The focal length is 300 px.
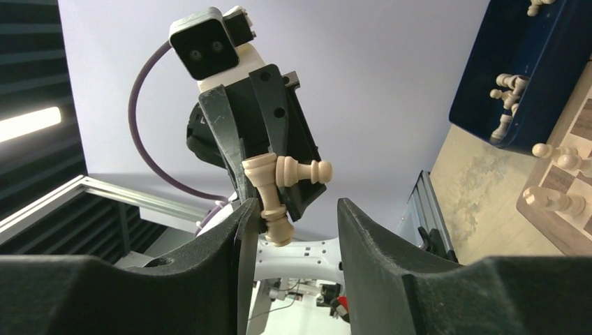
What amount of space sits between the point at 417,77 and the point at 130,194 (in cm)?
83.3

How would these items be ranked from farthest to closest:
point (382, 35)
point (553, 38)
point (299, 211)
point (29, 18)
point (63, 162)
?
point (63, 162)
point (29, 18)
point (382, 35)
point (553, 38)
point (299, 211)

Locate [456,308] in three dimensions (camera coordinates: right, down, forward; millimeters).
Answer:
(21, 18, 40)

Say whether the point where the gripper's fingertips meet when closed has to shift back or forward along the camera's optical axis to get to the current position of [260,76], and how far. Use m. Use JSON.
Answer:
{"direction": "forward", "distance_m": 0.067}

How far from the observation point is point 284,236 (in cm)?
15.6

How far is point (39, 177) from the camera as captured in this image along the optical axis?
7.348 ft

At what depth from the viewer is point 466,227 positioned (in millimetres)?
443

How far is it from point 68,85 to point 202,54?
265.4 cm

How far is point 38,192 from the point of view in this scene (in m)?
2.28

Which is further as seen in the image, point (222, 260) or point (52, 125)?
point (52, 125)

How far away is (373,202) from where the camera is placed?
766 mm

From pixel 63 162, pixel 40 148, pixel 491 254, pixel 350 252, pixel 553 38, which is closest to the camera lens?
pixel 350 252

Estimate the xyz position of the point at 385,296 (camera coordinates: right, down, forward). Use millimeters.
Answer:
(17, 25, 61)

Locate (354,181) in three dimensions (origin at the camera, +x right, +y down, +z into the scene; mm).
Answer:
(131, 21, 746)

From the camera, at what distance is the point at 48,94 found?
6.927 feet

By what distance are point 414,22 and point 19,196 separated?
2.77 metres

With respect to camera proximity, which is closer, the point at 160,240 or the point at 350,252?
the point at 350,252

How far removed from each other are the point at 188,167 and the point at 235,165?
696 mm

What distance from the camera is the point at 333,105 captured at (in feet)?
2.18

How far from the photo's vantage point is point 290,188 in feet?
0.51

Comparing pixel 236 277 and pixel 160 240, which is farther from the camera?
pixel 160 240

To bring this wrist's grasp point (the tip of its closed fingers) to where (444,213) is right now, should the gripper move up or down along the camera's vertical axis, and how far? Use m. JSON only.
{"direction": "down", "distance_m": 0.058}

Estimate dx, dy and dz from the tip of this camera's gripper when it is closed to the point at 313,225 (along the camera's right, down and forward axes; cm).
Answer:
(3.5, 13.1, 68.3)

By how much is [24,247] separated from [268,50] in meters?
2.75

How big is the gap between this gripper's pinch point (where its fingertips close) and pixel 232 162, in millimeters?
64

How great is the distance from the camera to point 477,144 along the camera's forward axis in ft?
1.55

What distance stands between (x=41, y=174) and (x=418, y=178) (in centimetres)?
270.9
